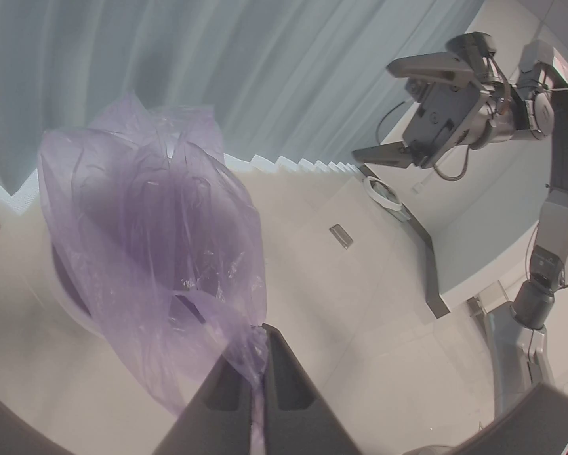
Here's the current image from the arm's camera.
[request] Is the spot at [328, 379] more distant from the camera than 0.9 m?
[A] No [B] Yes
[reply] [A]
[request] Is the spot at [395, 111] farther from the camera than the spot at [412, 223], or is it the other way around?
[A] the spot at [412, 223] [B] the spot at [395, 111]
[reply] [A]
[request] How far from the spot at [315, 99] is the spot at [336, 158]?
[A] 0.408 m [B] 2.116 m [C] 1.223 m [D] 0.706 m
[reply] [D]
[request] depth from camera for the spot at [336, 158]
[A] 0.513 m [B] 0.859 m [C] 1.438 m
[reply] [C]
